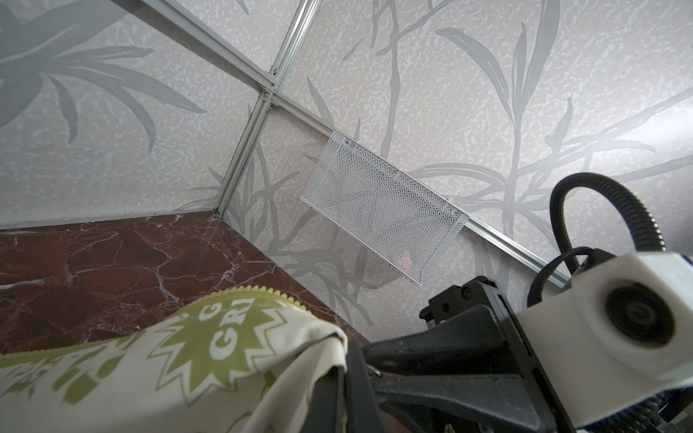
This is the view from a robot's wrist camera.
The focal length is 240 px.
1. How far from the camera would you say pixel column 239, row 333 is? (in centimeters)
I'd say 9.6 centimeters.
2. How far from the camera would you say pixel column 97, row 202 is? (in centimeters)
I'd say 47.9 centimeters.
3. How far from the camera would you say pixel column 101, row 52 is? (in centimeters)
I'd say 37.6 centimeters.
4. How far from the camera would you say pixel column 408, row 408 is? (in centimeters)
I'd say 12.6 centimeters.
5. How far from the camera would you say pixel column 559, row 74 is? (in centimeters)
I'd say 52.4 centimeters.
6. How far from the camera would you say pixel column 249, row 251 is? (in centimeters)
I'd say 64.7 centimeters.
